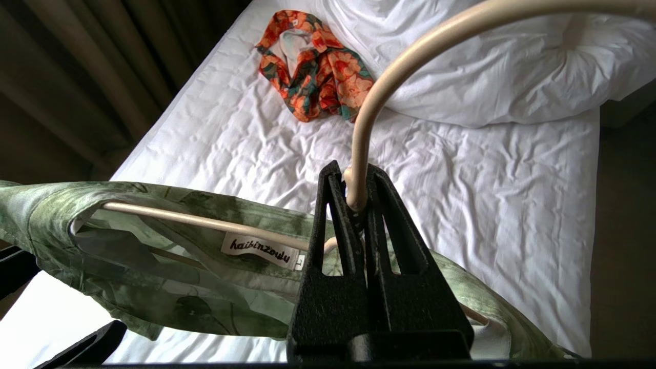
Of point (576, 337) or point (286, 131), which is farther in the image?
point (286, 131)

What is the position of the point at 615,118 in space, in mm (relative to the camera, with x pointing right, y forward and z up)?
(1277, 1450, 305)

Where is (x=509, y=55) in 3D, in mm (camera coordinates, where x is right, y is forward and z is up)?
(427, 772, 309)

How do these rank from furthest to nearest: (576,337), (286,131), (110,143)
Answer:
(110,143) > (286,131) > (576,337)

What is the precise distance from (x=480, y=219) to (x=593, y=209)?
0.297m

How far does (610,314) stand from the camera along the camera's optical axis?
124.8 centimetres

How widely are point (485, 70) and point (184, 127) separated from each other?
0.804m

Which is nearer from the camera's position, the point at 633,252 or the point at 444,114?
the point at 444,114

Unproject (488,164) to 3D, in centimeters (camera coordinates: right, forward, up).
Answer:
(40.7, 84.1, 5.7)

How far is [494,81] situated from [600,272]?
1.075 meters

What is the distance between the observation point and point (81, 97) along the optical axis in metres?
1.454

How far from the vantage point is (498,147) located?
33.93 inches

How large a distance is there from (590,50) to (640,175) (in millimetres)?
1077

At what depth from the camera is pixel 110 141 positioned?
1.620 m

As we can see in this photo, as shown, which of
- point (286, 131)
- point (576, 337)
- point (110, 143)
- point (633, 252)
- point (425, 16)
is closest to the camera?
point (576, 337)

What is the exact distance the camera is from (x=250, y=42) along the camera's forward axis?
1.078 meters

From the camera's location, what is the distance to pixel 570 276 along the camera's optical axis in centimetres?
70.4

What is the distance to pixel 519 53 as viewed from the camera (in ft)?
2.538

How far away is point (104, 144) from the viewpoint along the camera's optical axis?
1.612 meters

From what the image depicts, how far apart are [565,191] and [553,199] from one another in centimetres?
4.2

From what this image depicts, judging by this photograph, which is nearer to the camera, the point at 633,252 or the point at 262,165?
the point at 262,165

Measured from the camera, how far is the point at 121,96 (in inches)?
56.24

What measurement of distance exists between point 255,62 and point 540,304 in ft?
3.238
